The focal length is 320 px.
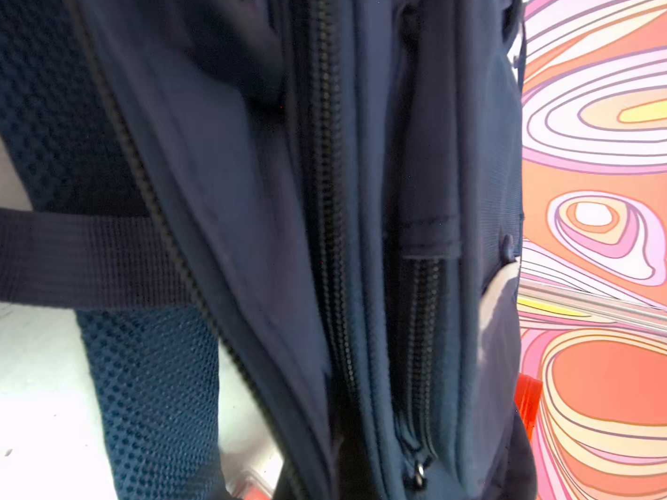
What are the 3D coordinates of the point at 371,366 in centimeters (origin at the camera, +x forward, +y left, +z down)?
(8.0, -0.9, 2.7)

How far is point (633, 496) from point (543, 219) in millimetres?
474

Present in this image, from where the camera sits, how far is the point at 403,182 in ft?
0.25

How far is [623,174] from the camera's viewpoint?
50.7cm

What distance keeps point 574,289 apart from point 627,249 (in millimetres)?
179

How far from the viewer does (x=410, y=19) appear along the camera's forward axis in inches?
2.84

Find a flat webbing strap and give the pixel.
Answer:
(3, 251)

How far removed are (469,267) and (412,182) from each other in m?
0.02

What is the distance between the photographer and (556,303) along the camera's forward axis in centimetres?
79.7

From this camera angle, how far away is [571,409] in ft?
2.24

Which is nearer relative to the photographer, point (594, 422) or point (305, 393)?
point (305, 393)

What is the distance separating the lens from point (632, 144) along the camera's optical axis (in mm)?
467

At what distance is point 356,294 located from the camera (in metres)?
0.08

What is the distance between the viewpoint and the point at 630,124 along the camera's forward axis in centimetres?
44.8

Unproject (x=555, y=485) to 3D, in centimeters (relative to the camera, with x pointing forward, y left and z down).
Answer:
(63.1, -41.8, 42.0)

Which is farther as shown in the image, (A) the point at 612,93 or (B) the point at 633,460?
(B) the point at 633,460

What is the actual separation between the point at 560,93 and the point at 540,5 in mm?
115

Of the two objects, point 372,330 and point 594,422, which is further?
point 594,422
